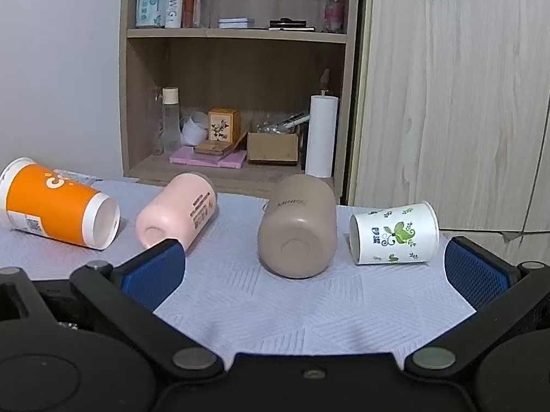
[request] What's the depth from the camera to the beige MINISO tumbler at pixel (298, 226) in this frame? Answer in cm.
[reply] Close to 35.2 centimetres.
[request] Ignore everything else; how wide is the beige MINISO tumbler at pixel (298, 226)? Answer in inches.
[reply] 2.7 inches or so.
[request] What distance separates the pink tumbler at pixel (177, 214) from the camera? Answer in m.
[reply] 0.371 metres, roughly.
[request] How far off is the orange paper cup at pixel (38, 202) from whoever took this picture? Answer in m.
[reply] The orange paper cup at pixel (38, 202) sits about 0.347 metres away.
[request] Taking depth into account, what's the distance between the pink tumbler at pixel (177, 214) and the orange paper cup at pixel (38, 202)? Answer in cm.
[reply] It comes to 15.7 centimetres.
